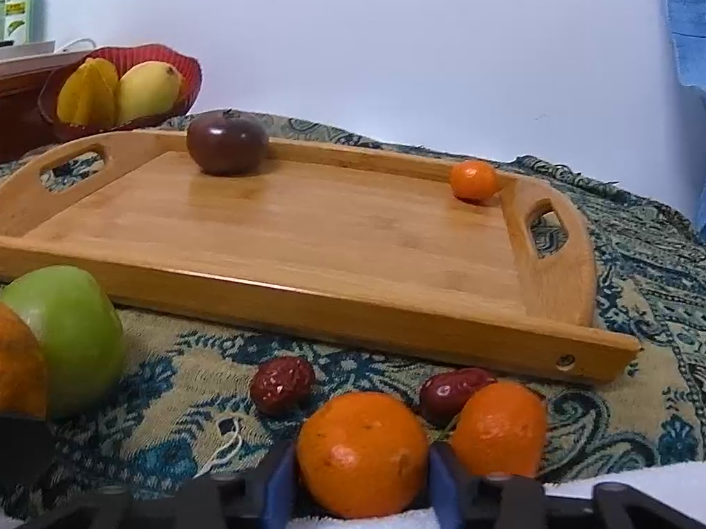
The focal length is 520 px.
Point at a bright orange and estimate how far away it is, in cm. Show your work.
Pixel: (365, 447)
Edges: (358, 393), (367, 517)
Size in pixels = sqrt((367 - 358)^2 + (517 - 393)^2) = 124 px
Actual size ≈ 3.5 cm
Distance from the camera = focal length * actual size / size in pixels = 520 * 3.5 / 124 = 14.7 cm
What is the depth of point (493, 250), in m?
0.313
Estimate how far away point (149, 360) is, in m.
0.211
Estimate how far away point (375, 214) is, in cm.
34.1
